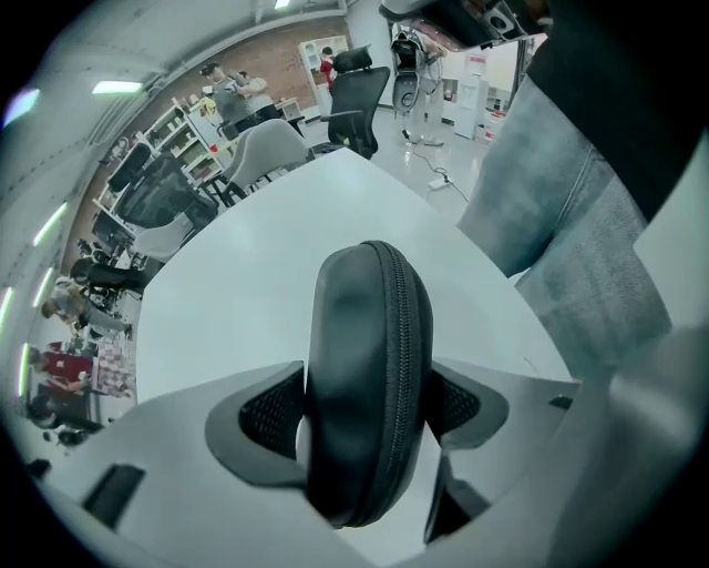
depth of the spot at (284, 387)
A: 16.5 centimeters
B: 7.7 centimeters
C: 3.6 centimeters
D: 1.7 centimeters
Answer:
B
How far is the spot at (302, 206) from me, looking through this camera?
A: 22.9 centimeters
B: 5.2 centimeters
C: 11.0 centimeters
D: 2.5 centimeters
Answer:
A
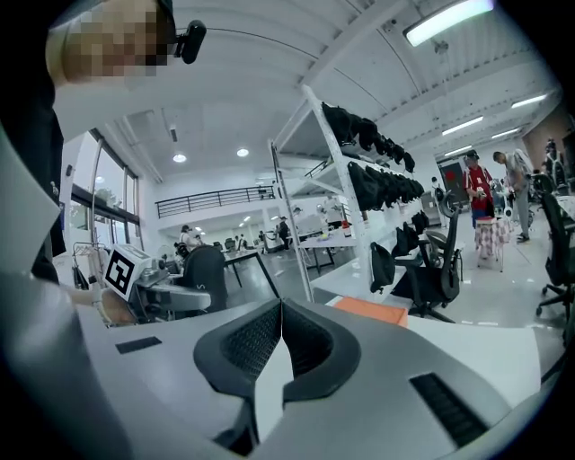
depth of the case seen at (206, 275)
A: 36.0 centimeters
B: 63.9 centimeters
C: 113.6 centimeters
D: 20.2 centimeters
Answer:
D
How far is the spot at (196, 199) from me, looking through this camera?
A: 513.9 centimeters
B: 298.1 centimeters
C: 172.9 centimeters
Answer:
A
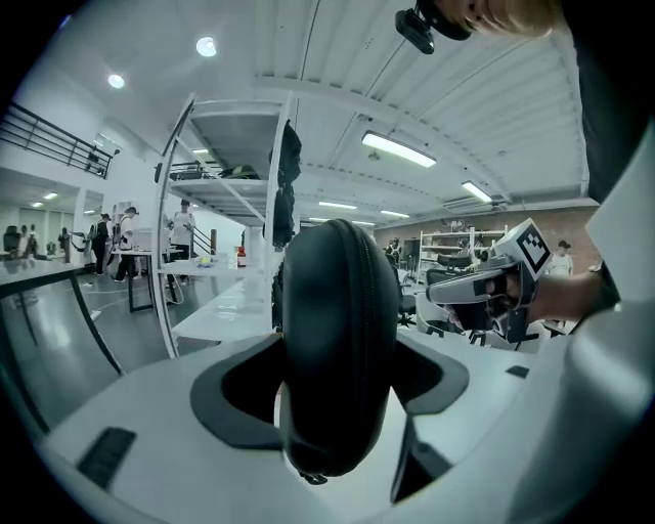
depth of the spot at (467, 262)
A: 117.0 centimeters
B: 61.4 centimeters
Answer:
A
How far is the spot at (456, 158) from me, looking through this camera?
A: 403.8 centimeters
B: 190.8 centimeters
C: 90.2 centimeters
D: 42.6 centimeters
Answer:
B
